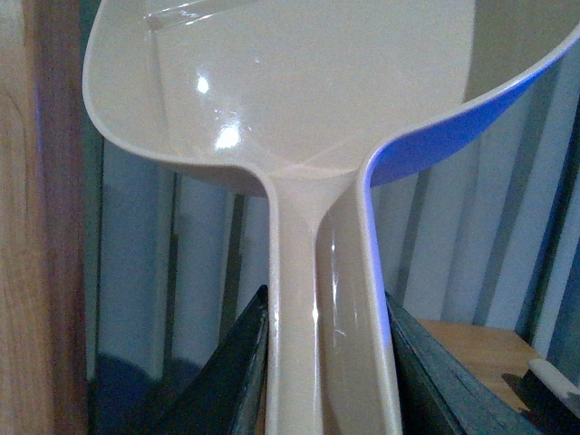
Operator: How much deeper does the tabletop located at (479, 348) sit in the image than the cream plastic dustpan located at (299, 82)? A rough figure will do. Don't use digits.
Robot: Fifty-two centimetres.
Operator: How much deeper does the point at (559, 311) sit in the image than the point at (145, 62)? A rough figure will do. Don't use digits.
Robot: Fifty-four centimetres.
Operator: How much deeper does the point at (542, 328) sit in the image than the point at (444, 419)? A rough figure will do. Don't use digits.
Robot: Seventy centimetres.
Operator: How much deeper does the point at (493, 53) sit in the image than the point at (271, 366)? A rough figure will do. Don't use digits.
Robot: Eight centimetres.
Operator: In this picture, how far from the camera is the point at (226, 43)? A rough figure will do. Don't use digits.
Robot: Twenty-one centimetres.
Operator: Between the point at (145, 62) and the cream plastic dustpan located at (299, 82), what's the distance? A rough figure will do. Don't use digits.
Robot: Nine centimetres.
Operator: Work out how far the point at (444, 419) is from the point at (542, 328). A rough figure will do. Don't use digits.
Robot: Eighty-nine centimetres.
